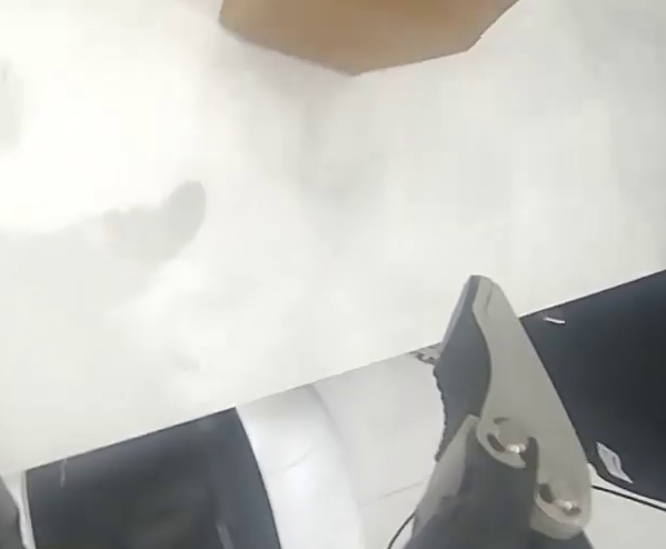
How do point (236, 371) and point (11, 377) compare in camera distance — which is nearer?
point (11, 377)

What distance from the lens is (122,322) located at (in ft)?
0.84

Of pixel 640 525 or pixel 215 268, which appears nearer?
pixel 215 268

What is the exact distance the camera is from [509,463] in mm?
86

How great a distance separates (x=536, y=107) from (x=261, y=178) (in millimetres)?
181

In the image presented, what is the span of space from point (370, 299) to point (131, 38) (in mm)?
193

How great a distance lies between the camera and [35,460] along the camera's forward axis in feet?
0.81

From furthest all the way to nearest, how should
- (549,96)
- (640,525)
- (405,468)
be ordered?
(640,525), (405,468), (549,96)

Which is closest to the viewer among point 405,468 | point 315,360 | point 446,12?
point 446,12

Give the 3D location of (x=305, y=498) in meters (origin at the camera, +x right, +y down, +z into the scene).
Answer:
(-0.039, 0.321, 0.780)

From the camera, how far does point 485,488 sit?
0.269ft

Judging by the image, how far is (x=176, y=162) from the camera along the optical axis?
0.25 m

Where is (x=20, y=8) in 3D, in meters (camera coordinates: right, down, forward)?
(-0.131, -0.115, 0.201)

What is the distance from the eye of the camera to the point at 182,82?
0.797 ft

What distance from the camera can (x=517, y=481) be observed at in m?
0.08

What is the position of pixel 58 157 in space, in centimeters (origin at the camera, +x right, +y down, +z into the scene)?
(-12.3, -5.4, 22.2)

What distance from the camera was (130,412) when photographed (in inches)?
10.58

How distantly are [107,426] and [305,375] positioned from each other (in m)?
0.12

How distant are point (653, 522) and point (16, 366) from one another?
199.7 centimetres

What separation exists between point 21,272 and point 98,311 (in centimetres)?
4.2

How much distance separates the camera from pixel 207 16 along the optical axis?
0.24 meters

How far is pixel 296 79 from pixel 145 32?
79 millimetres
